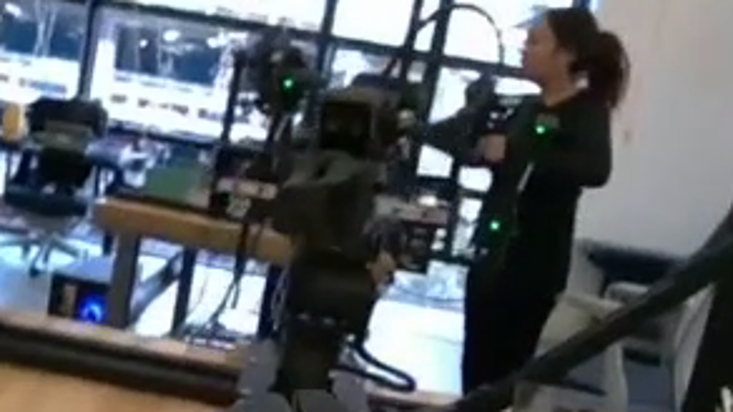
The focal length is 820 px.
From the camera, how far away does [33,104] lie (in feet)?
13.238

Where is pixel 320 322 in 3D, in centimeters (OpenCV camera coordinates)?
(-4.5, 10.9, 76.3)

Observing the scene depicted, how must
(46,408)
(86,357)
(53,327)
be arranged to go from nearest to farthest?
(46,408)
(86,357)
(53,327)

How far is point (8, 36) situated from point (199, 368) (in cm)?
414.5

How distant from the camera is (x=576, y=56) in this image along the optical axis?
2526mm

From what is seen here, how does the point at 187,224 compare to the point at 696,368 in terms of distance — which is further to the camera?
the point at 187,224

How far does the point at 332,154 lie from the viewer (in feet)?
1.982

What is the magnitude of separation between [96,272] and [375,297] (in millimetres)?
2164

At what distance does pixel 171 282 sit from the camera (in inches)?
125.39

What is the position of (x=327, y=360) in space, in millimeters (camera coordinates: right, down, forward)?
(-38, 146, 770)

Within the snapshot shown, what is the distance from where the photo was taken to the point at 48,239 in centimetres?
400.1

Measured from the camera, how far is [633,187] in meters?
4.877

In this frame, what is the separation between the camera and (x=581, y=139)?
96.75 inches

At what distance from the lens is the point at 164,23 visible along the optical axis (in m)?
4.433

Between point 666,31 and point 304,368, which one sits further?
point 666,31

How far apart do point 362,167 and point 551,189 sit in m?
1.891

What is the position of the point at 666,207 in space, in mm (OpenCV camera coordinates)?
(1619, 24, 4872)

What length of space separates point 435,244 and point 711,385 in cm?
31.8

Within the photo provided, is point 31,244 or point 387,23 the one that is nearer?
point 31,244

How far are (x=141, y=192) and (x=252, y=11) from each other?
257.8cm

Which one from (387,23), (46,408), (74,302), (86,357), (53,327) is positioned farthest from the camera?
(387,23)

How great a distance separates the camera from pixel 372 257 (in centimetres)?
72.1

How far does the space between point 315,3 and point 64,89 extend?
1.455 m
